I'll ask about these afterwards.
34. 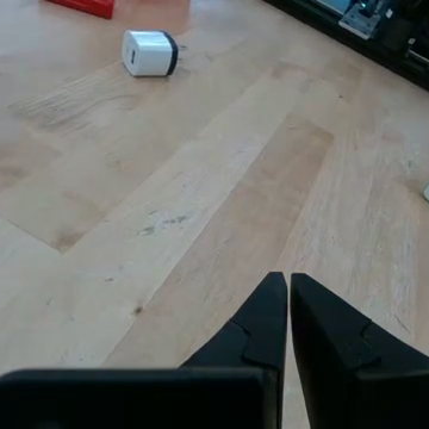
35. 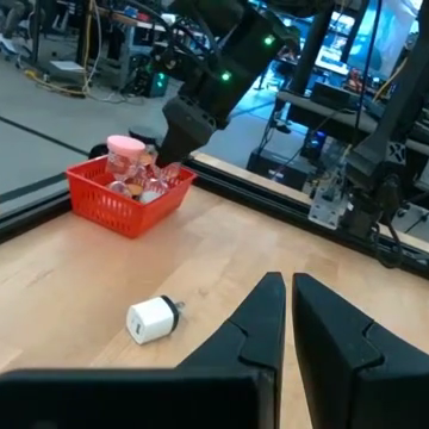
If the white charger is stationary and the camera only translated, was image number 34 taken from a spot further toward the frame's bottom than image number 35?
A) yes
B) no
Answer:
A
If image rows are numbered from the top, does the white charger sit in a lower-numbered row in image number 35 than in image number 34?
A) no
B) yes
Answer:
A
